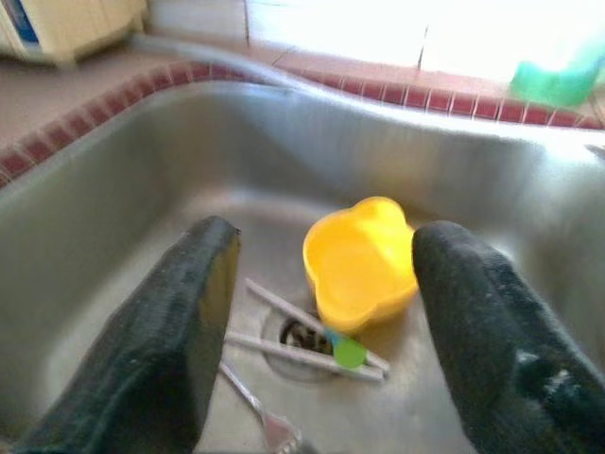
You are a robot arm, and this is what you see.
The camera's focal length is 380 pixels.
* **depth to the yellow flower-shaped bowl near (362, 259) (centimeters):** 31.9
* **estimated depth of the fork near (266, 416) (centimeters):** 28.6
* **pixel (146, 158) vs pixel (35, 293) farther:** pixel (146, 158)
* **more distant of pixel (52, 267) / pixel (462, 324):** pixel (52, 267)
